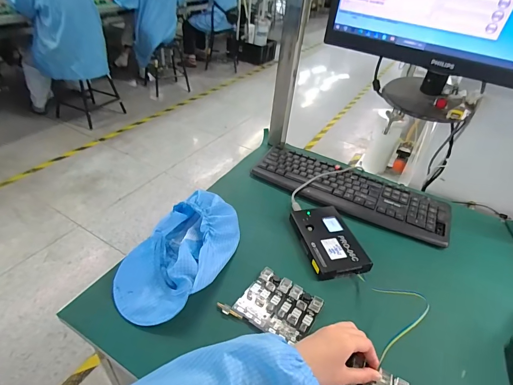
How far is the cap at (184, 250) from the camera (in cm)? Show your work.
Opposite edges: (230, 204), (123, 317)
Actual span: about 26.8 cm
Span in the image = sqrt((230 - 123)^2 + (317 - 204)^2) = 156 px
Focal length: about 310 px
Depth = focal length * actual span / span in the image = 310 * 26.8 / 156 = 53.3 cm
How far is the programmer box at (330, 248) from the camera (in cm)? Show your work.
Opposite edges: (291, 211), (370, 269)
Actual span: about 18.8 cm
Span in the image = sqrt((370 - 291)^2 + (269 - 211)^2) = 98 px
Depth = focal length * actual span / span in the image = 310 * 18.8 / 98 = 59.5 cm
